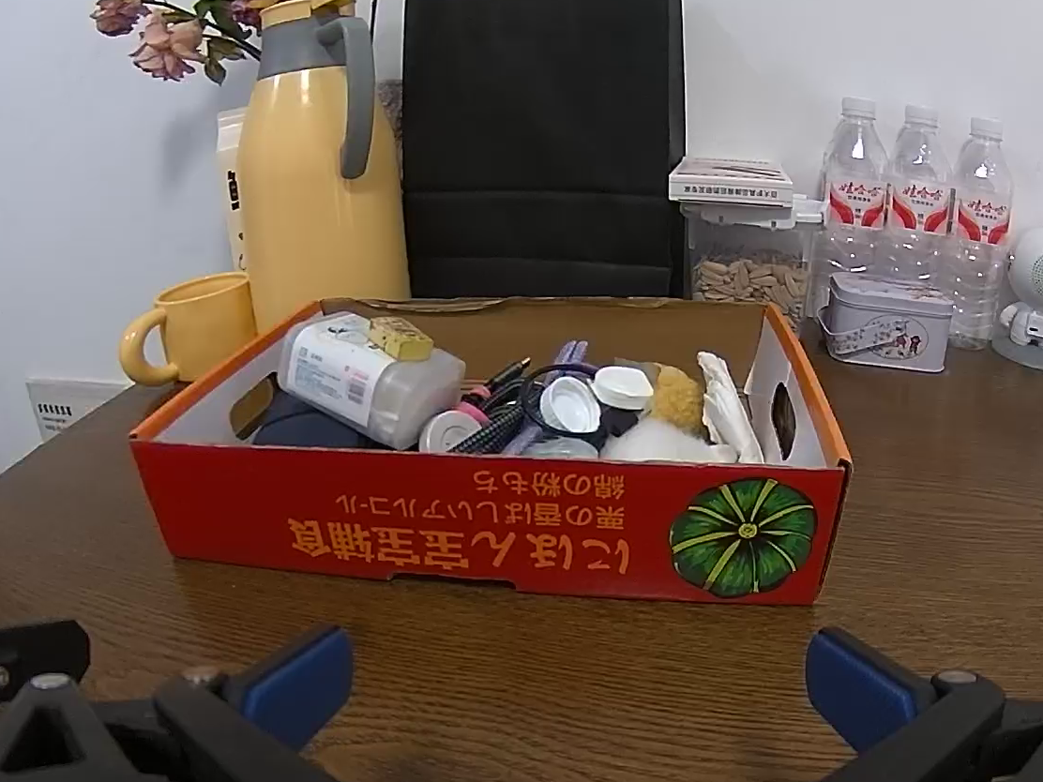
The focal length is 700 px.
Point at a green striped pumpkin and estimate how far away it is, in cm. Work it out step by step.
Position in the image: (739, 537)
Opposite edges: (672, 550), (815, 523)
Size in pixels = sqrt((815 - 672)^2 + (550 - 523)^2) = 146 px
True size ≈ 6.0 cm
Distance from the camera = focal length * true size / size in pixels = 700 * 6.0 / 146 = 28.8 cm
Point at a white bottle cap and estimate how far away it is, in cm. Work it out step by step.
Position in the image: (619, 385)
Opposite edges: (591, 384), (653, 390)
Size in pixels = sqrt((653 - 591)^2 + (390 - 384)^2) = 62 px
True size ≈ 3.0 cm
Distance from the camera = focal length * true size / size in pixels = 700 * 3.0 / 62 = 33.9 cm
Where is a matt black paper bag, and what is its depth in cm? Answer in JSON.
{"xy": [546, 89], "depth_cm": 53.9}
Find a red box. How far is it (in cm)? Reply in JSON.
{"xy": [536, 525], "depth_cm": 28.2}
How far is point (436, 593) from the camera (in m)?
0.30
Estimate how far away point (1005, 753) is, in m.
0.07
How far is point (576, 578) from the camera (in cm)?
29.5
